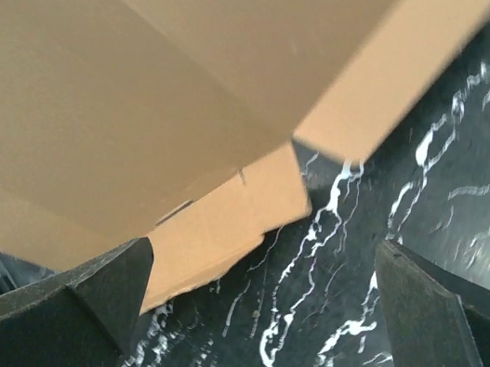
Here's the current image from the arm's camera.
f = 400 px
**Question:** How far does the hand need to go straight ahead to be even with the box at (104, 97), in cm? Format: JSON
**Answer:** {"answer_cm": 15}

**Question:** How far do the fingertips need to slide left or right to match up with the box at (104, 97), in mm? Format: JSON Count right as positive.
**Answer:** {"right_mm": -110}

